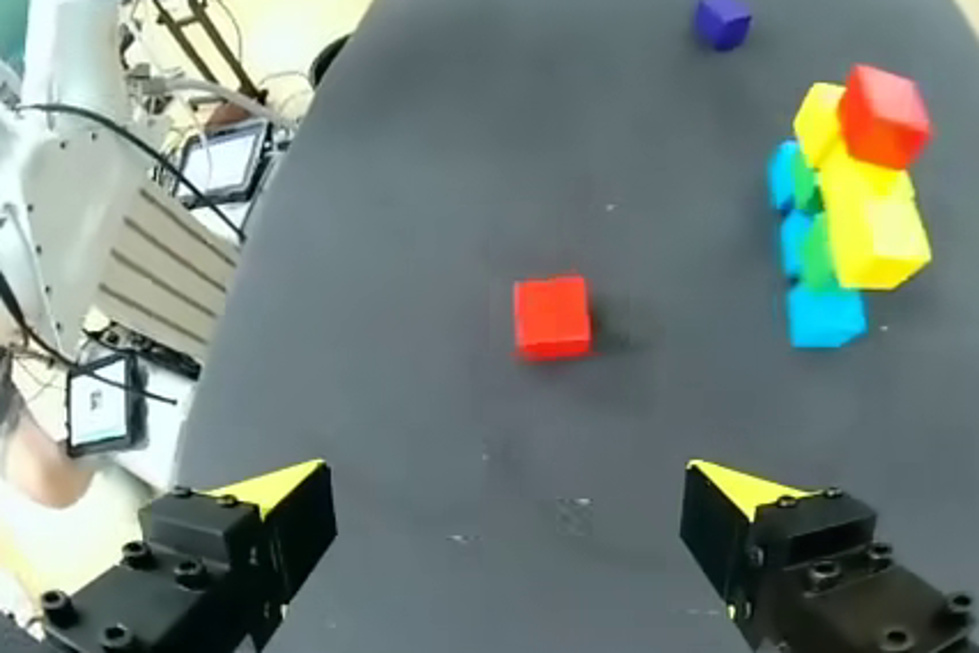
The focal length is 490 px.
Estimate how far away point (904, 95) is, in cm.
13.6
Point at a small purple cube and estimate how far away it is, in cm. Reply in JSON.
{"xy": [722, 17], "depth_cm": 28.3}
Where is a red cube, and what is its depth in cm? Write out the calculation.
Pixel: (552, 320)
Endpoints: (516, 322), (589, 314)
Apparent size = sqrt((589 - 516)**2 + (322 - 314)**2) = 73 px
Real size ~ 3.1 cm
Depth = focal length * real size / apparent size = 490 * 3.1 / 73 = 20.8 cm
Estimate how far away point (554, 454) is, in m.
0.215
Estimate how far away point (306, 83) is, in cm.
132.4
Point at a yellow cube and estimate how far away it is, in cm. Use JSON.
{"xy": [819, 129], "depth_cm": 18.2}
